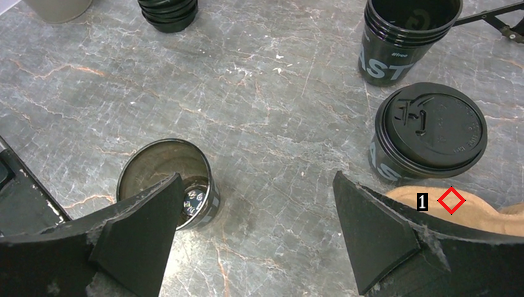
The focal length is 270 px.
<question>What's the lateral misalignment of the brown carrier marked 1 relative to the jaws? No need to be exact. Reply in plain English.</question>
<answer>Measured sideways from the fingers, the position of the brown carrier marked 1 is 0.16 m right.</answer>
